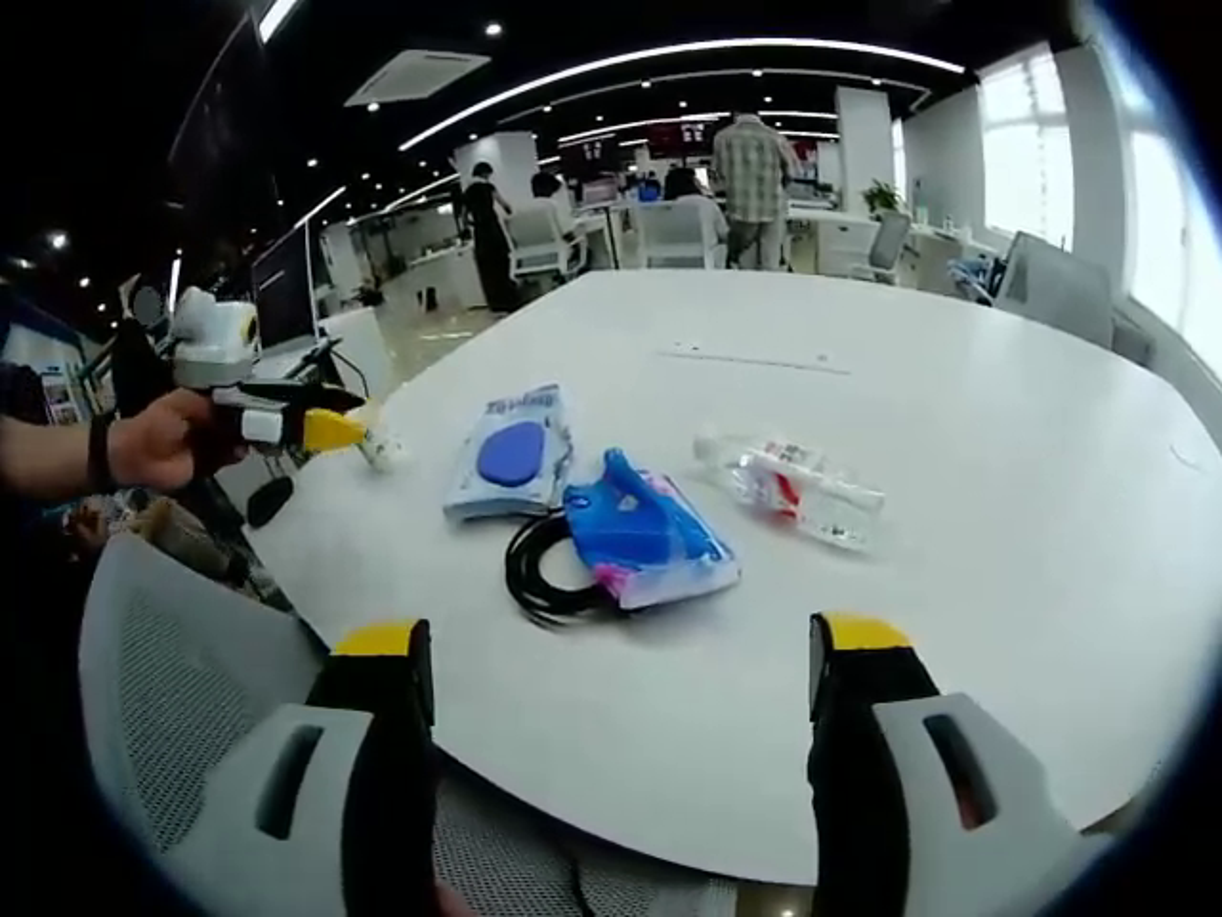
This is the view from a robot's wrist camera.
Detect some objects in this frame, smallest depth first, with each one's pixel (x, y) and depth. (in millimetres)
black coiled cable: [547, 604]; 269 mm
blue plastic package: [634, 530]; 276 mm
clear plastic bottle: [783, 480]; 288 mm
blue plastic package: [516, 459]; 410 mm
gray mesh chair: [886, 249]; 1746 mm
green potted plant: [881, 197]; 2264 mm
gray mesh chair: [674, 234]; 2327 mm
black computer monitor: [682, 140]; 2402 mm
gray mesh chair: [539, 247]; 2749 mm
black computer monitor: [592, 159]; 2877 mm

